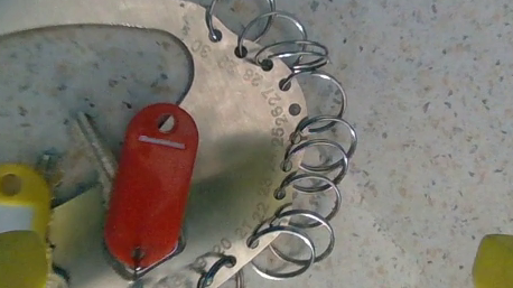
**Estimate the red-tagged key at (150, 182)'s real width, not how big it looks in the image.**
0.9 inches.

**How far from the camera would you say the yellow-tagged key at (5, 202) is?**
4.8 inches.

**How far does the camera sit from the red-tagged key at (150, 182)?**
5.1 inches.

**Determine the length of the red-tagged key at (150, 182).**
2.0 inches.

